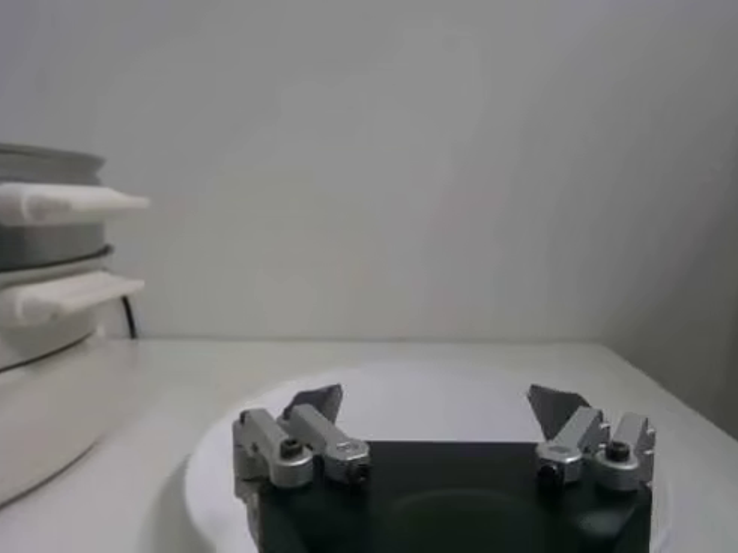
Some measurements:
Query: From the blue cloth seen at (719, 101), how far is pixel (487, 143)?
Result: There isn't a blue cloth in this view.
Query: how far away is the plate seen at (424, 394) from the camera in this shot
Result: 17.8 inches
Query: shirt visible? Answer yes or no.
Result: No
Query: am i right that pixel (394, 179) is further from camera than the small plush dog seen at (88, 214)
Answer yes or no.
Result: I can't spot any small plush dog.
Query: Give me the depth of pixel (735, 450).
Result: 14.4 inches
